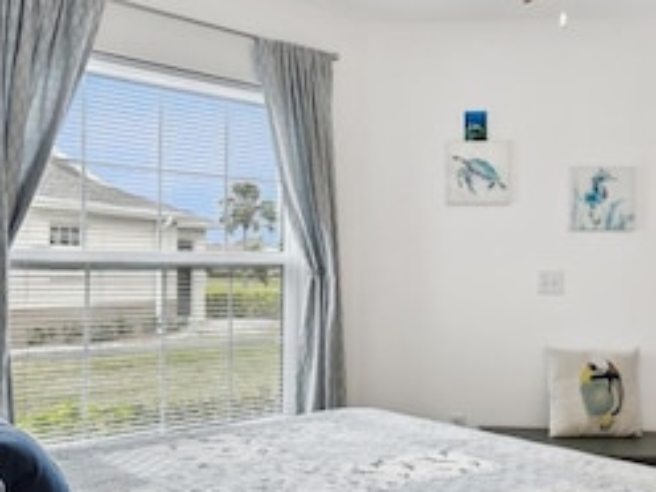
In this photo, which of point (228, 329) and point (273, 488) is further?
point (228, 329)

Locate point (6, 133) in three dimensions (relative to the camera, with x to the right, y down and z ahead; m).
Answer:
(-1.09, -0.38, 2.65)

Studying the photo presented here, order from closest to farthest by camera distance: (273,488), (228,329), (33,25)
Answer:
(273,488) < (33,25) < (228,329)

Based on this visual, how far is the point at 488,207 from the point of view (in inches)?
151

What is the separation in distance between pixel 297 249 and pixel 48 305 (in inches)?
45.4

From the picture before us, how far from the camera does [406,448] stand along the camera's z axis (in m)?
2.21

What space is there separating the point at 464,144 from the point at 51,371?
2225 mm

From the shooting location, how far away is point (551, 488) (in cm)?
179

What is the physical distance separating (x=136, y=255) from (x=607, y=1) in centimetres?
244

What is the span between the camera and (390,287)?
3.86 meters

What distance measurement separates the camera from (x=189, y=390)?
329cm

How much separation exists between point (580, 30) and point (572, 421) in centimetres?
195

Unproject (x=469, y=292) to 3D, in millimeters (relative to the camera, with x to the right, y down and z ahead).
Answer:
(736, 240, 3845)

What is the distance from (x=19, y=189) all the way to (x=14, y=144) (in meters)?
0.16

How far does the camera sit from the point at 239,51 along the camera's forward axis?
3.39 metres

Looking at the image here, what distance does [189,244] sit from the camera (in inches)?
130

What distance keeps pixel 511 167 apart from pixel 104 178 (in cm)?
199

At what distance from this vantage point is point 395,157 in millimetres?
3876

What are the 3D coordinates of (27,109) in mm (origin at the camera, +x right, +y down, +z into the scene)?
(-1038, -472, 2711)

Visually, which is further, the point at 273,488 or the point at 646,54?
the point at 646,54

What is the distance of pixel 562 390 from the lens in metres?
3.57

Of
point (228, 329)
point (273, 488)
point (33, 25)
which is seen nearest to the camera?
point (273, 488)
